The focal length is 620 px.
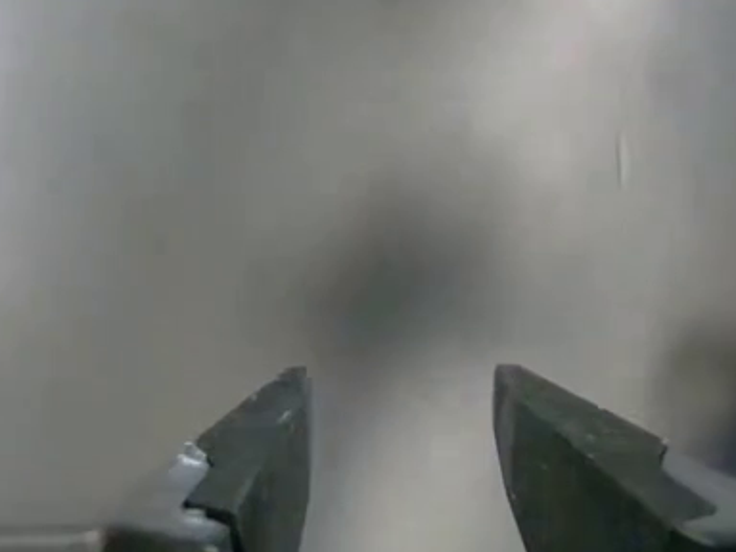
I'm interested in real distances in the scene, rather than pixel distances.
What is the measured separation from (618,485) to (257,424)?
0.142 feet

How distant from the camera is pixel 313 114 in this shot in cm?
18.5

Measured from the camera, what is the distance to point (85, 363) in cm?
19.5

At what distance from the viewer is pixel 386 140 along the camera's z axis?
0.185 metres

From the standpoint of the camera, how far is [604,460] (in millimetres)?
71

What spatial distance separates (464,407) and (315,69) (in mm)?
111

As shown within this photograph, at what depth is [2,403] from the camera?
19.7cm

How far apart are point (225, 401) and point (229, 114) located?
89mm

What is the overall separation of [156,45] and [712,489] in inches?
7.06

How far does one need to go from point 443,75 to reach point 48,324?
0.475 feet

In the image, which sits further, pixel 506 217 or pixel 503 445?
pixel 506 217

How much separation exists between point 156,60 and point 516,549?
18.7 centimetres

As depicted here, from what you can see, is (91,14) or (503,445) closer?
(503,445)

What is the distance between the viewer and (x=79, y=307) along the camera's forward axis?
194mm

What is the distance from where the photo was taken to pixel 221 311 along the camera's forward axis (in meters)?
0.192

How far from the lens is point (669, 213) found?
18.5 cm

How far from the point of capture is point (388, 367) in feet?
0.630

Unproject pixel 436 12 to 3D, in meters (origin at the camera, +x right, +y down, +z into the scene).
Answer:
(0.019, -0.075, 0.181)

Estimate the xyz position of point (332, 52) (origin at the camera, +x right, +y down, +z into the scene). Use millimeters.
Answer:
(-11, -65, 184)

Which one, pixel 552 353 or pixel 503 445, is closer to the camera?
pixel 503 445

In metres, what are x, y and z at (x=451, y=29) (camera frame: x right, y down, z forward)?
(0.023, -0.070, 0.181)
